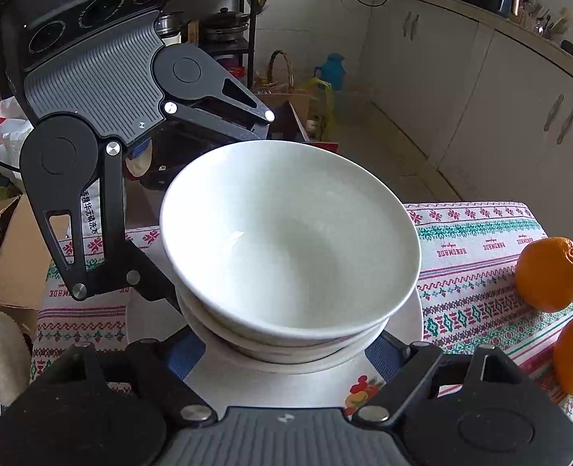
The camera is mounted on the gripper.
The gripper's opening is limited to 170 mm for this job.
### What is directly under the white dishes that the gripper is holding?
A white plate

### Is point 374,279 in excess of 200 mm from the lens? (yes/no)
no

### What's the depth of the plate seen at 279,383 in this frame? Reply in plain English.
Roughly 146 mm.

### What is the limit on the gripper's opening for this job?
The gripper's opening is limited to 170 mm.

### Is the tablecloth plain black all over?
No, it has colorful patterned stripes.

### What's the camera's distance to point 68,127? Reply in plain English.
108 mm, roughly.

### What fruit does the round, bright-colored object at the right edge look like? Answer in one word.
Orange

